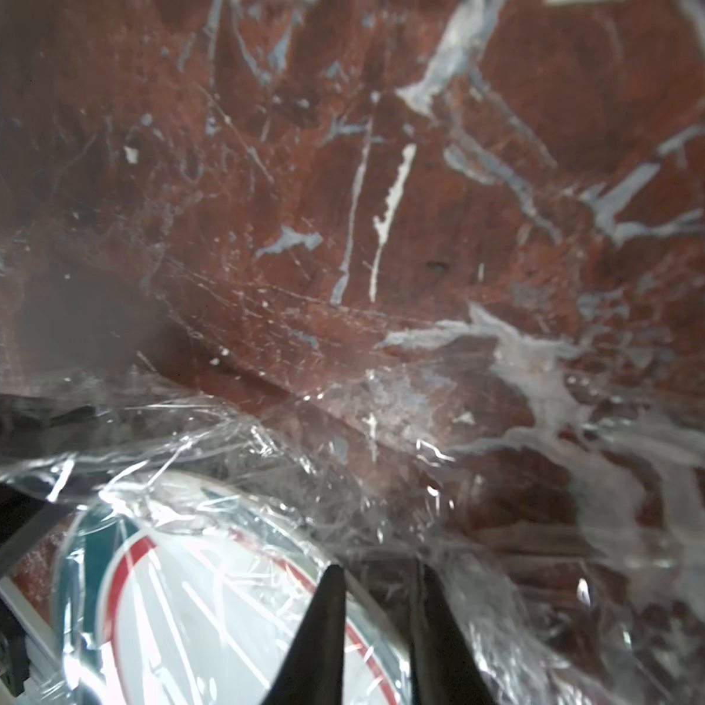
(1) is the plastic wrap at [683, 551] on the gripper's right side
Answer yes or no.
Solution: Yes.
